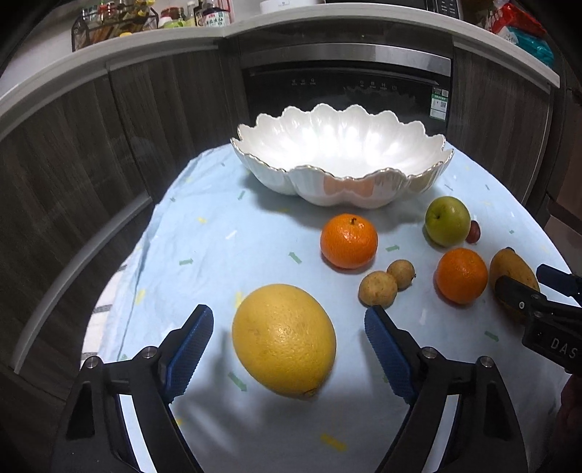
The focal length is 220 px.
As the crow flies, the green apple @ (x=447, y=220) to the oven @ (x=346, y=84) is 0.490 meters.
As the crow flies, the white scalloped bowl @ (x=342, y=146) to the large yellow citrus @ (x=284, y=340) is 0.343 meters.
As the crow flies, the surface at (x=254, y=200) to the surface at (x=442, y=387) is 0.248 meters.
As the crow flies, the surface at (x=198, y=383) to the surface at (x=336, y=104) is 0.639 meters.
